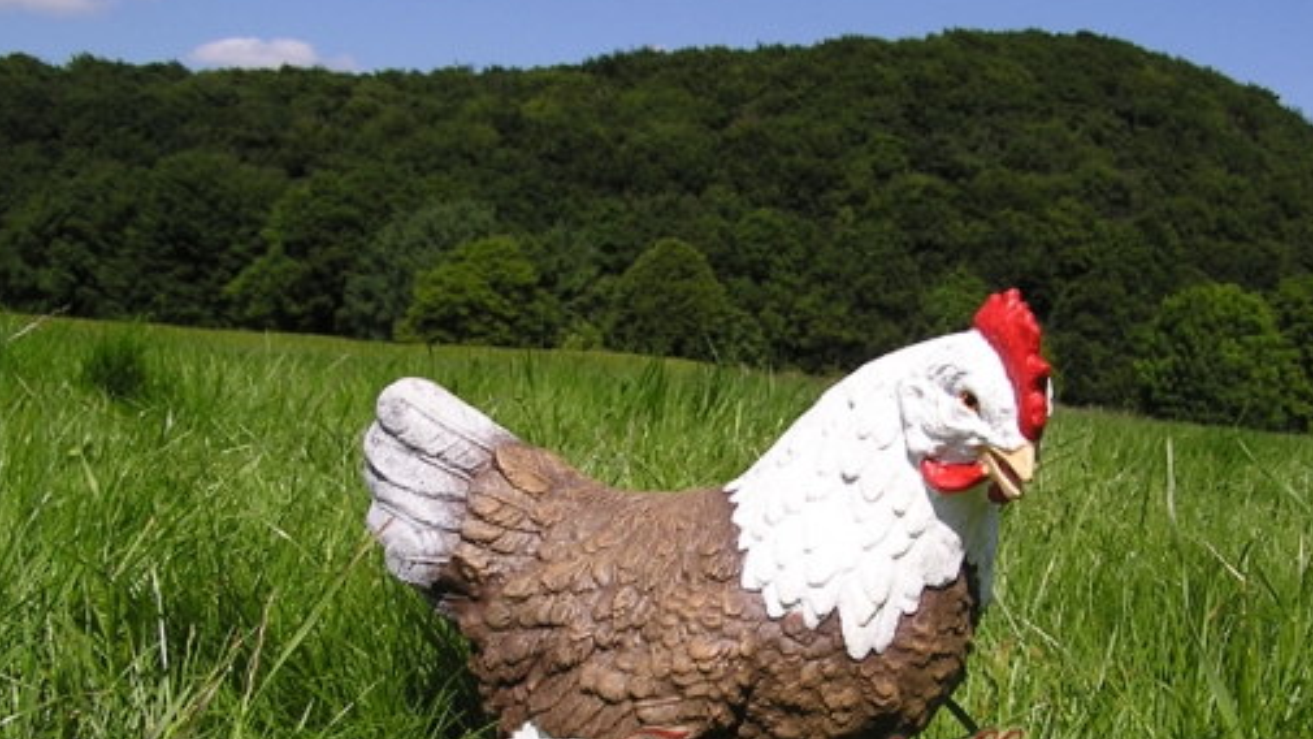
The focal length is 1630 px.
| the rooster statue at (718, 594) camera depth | 0.927 m. |
